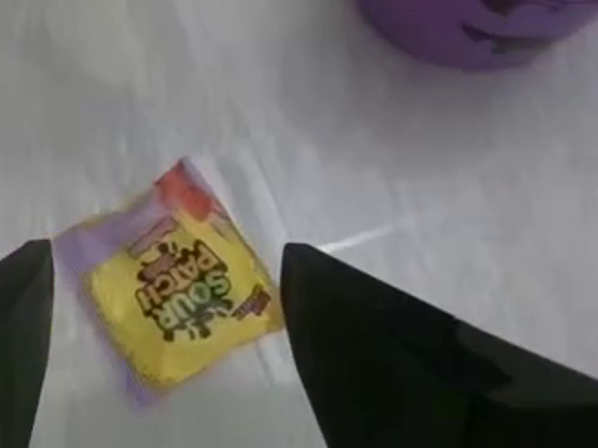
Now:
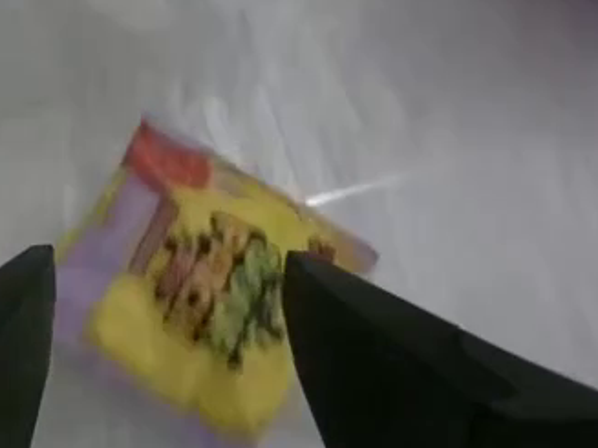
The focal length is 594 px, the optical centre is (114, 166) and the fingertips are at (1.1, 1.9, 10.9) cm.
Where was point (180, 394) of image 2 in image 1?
[160, 374]
